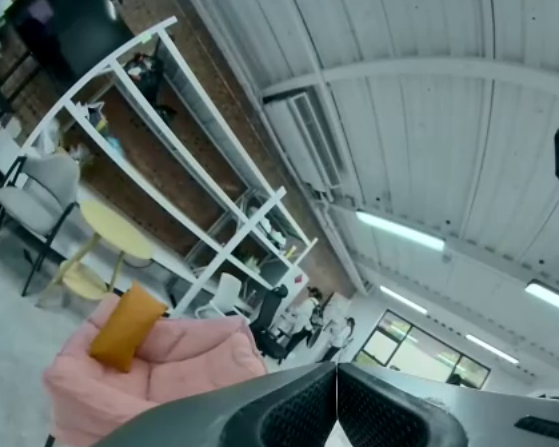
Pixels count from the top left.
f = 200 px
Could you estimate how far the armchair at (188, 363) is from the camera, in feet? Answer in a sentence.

The distance from the camera to the armchair at (188, 363) is 2.6 ft.

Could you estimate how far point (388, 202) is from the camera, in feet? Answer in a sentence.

The distance from the camera to point (388, 202) is 8.0 ft.

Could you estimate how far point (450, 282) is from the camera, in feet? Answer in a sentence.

The distance from the camera to point (450, 282) is 7.8 ft.

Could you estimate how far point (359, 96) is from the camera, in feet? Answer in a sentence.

The distance from the camera to point (359, 96) is 5.7 ft.

